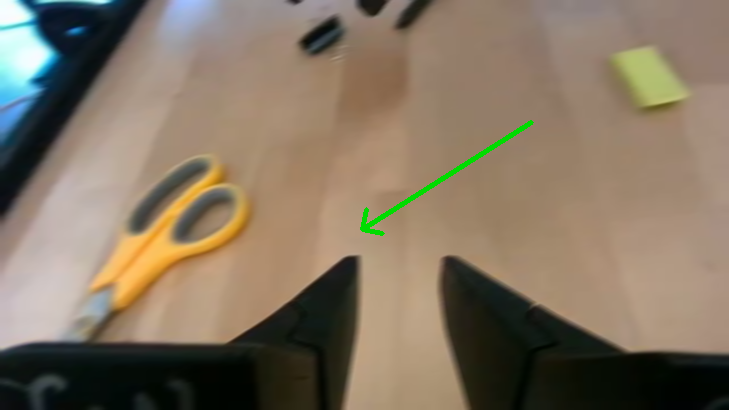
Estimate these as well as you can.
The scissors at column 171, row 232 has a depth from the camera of 21.0 cm.
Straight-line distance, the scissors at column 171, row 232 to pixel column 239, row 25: 22.1 cm.
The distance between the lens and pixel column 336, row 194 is 21.2 cm.
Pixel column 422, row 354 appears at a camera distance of 15.8 cm.
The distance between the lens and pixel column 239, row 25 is 33.5 cm.
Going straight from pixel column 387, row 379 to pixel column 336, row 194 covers 10.2 cm.
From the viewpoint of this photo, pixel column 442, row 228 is 18.7 cm away.
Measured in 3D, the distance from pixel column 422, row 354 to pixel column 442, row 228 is 6.2 cm.
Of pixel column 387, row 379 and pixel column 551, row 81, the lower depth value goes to pixel column 387, row 379.
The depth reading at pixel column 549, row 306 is 15.7 cm.
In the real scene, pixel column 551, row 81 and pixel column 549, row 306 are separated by 14.1 cm, point to point.
